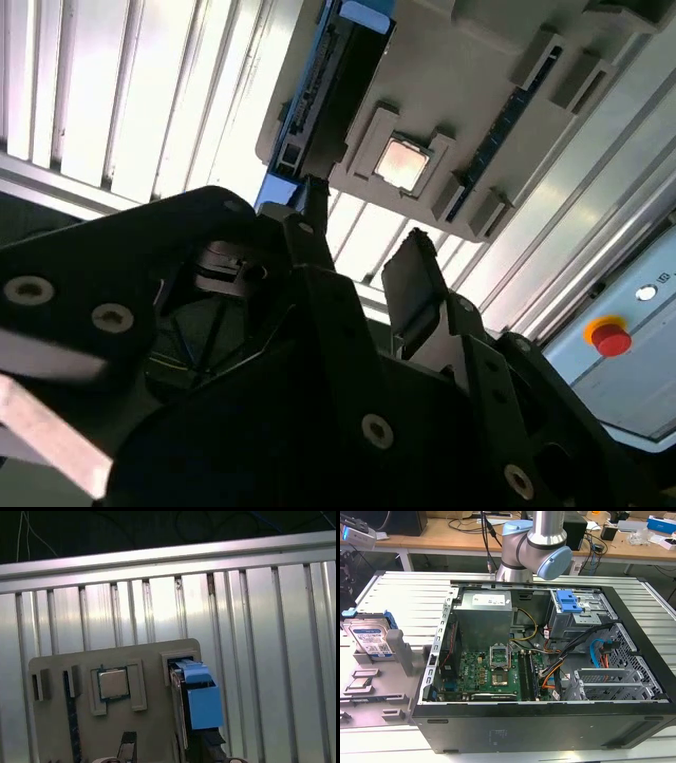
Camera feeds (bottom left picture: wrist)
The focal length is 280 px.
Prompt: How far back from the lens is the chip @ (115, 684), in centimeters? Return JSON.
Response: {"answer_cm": 32.4}

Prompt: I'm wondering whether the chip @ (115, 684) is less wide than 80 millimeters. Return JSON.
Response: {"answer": true}

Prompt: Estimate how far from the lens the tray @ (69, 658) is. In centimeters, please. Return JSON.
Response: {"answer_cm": 33.5}

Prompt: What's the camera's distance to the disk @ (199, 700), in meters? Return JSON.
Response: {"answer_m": 0.181}

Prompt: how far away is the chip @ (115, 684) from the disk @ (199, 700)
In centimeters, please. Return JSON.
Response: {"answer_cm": 16.1}

